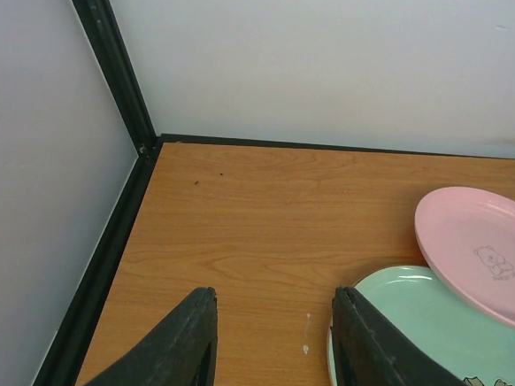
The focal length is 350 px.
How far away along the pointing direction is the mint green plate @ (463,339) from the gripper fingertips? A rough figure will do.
7 in
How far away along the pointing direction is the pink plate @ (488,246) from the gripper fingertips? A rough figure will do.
11 in
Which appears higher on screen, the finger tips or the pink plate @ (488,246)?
the pink plate @ (488,246)
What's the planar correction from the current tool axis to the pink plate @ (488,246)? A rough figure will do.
right 10 in, then down 7 in
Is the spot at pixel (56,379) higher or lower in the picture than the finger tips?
lower
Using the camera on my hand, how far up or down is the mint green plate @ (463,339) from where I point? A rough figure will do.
down 9 in
